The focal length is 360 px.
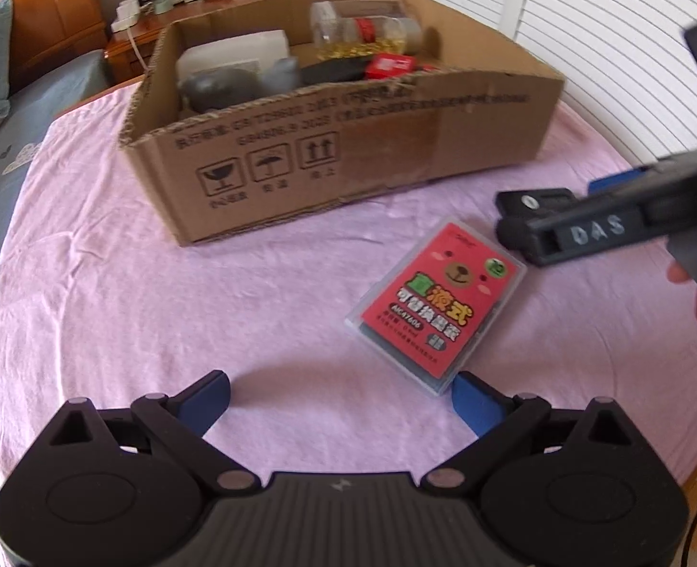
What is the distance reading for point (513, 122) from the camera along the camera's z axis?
0.605ft

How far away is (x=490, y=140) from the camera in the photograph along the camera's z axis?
0.631 feet

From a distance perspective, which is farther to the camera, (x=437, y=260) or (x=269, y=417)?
(x=437, y=260)

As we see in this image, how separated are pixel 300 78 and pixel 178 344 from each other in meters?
0.16

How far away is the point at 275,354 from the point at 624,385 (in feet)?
0.61

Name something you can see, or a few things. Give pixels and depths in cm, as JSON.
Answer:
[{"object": "red card pack", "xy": [436, 304], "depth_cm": 16.2}]

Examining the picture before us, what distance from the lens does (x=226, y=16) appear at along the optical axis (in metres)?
0.26

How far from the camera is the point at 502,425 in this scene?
0.08m

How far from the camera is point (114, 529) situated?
0.125 ft

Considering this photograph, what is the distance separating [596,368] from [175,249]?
24.2 cm

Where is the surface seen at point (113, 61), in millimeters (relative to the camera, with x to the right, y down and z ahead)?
(-551, -530, 582)

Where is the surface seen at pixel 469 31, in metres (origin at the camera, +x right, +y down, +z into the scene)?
(0.101, -0.209, 0.230)

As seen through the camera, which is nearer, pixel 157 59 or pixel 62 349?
pixel 62 349

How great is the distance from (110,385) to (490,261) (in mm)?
204

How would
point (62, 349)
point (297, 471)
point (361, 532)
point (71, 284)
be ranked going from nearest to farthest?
point (361, 532) → point (297, 471) → point (62, 349) → point (71, 284)

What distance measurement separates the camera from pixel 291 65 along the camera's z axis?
0.584 ft

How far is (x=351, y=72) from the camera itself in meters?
0.23

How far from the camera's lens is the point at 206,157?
142mm
